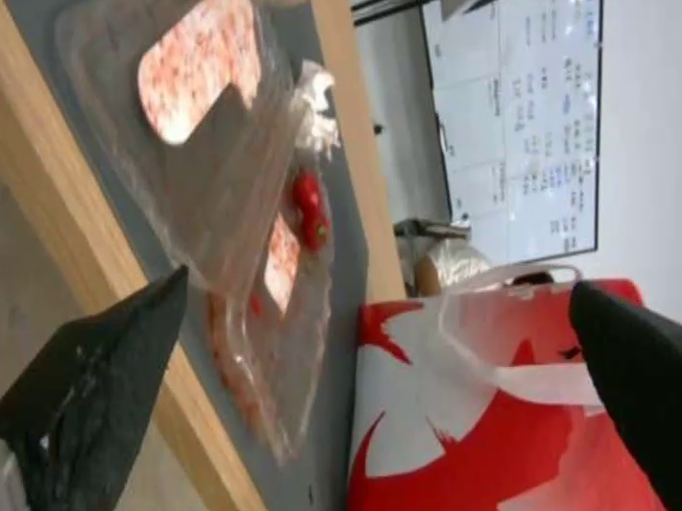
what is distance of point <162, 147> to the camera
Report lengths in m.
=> 0.23 m or so.
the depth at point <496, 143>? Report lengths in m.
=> Maybe 3.17 m.
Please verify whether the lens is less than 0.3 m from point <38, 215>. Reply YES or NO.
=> YES
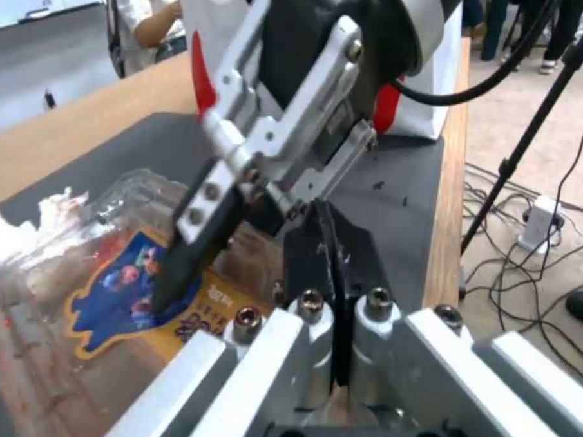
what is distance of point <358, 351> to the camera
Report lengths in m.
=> 0.09 m or so.
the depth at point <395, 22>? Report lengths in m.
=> Maybe 0.12 m.
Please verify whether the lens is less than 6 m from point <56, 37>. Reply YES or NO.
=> YES
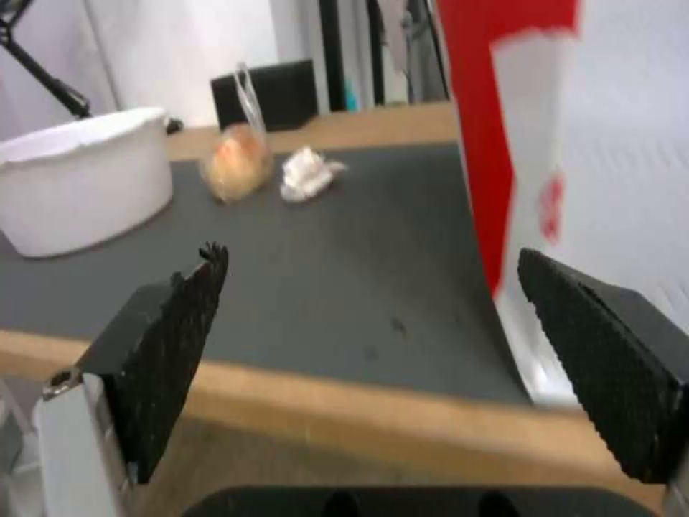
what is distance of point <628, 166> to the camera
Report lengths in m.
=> 0.14 m or so.
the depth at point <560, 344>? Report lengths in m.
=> Maybe 0.10 m.
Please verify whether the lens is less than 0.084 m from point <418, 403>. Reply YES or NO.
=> NO
